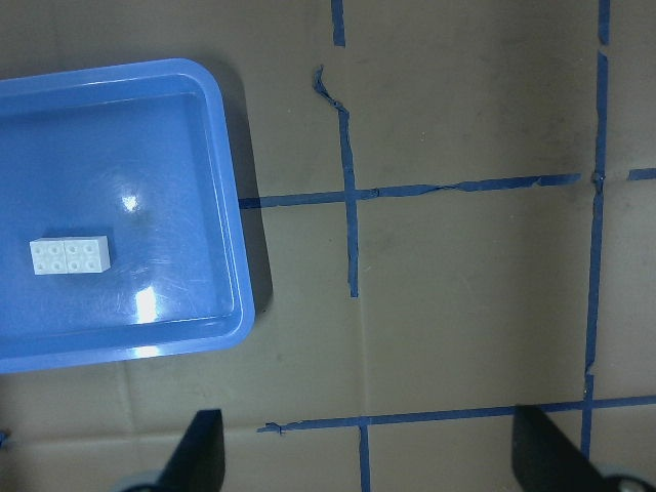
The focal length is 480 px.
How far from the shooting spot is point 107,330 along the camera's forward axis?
481 mm

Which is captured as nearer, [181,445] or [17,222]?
[181,445]

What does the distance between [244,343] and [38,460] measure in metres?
0.268

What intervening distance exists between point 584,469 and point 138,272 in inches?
17.20

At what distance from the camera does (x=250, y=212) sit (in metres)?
0.456

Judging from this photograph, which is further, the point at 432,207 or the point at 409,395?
the point at 409,395

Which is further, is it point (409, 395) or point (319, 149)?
point (409, 395)

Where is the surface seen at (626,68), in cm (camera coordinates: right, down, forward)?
(26.9, -16.1, 43.0)

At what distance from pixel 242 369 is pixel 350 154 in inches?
9.60

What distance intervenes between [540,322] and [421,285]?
12.8cm

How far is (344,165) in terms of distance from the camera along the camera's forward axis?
17.60 inches

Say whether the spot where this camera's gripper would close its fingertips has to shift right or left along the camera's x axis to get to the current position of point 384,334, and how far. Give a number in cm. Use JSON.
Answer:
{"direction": "right", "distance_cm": 4.4}

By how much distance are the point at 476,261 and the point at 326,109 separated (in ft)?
0.674

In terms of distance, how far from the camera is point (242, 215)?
45.7 centimetres

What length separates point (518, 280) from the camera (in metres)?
0.472

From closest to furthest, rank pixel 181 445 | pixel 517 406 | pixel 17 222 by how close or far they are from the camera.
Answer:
pixel 181 445
pixel 17 222
pixel 517 406

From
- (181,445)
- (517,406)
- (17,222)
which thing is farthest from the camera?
(517,406)

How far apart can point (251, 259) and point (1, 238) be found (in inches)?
9.64

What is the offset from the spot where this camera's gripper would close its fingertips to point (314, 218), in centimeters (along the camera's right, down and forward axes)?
(-2.7, -8.4, 29.7)

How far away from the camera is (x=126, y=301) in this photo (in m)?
0.476

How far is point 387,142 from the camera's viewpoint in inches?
17.43

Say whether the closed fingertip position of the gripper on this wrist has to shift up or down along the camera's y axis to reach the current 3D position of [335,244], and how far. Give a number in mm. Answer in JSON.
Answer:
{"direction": "up", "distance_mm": 59}

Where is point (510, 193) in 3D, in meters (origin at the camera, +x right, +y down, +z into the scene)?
(0.172, -0.050, 0.453)

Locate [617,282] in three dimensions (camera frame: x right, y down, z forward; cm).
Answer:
(28.6, 3.6, 47.3)

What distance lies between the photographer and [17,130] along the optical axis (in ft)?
1.445

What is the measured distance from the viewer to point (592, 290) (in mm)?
474

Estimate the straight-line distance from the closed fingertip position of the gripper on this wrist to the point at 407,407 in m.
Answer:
0.366
